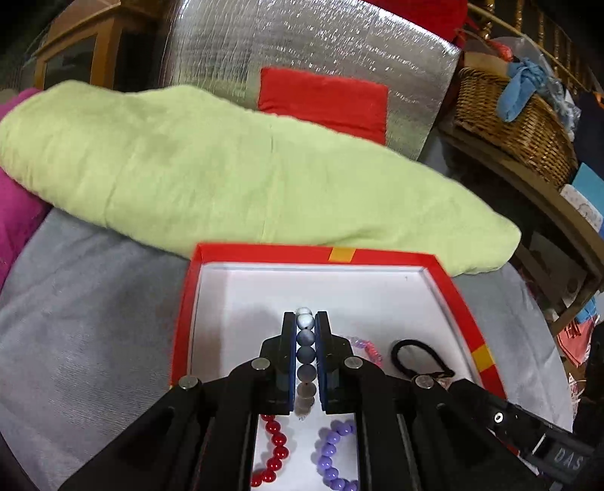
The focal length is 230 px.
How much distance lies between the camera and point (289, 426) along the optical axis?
0.12 meters

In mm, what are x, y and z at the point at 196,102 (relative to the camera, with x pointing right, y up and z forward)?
(-194, 288, 321)

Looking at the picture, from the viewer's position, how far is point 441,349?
0.19m

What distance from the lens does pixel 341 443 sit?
11.6cm

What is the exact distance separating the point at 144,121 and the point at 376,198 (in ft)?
0.97

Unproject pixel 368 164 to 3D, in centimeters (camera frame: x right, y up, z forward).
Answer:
(8.9, 12.6, 28.2)

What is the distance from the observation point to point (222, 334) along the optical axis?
16.3cm

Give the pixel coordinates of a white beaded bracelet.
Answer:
(305, 353)

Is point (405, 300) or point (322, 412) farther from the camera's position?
point (405, 300)

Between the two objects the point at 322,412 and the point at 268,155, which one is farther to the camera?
the point at 268,155

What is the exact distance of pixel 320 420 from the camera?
5.07 inches

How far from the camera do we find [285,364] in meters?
0.08

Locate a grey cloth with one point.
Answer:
[94, 320]

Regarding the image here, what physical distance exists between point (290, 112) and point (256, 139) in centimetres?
43.8

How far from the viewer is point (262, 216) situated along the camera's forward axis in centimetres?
20.5

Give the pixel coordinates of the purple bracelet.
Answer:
(331, 450)

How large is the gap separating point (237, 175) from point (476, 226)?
35.8cm

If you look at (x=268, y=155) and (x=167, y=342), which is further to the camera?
(x=268, y=155)

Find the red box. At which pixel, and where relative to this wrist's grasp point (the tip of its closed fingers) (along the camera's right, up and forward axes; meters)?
(378, 254), offset (0.081, 0.040, 0.105)

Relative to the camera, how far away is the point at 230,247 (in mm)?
197

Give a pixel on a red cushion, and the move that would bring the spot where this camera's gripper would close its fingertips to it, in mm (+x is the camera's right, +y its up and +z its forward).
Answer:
[325,98], offset (70, 508, 429)

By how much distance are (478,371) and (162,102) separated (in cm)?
58.3

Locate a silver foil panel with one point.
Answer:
(302,45)
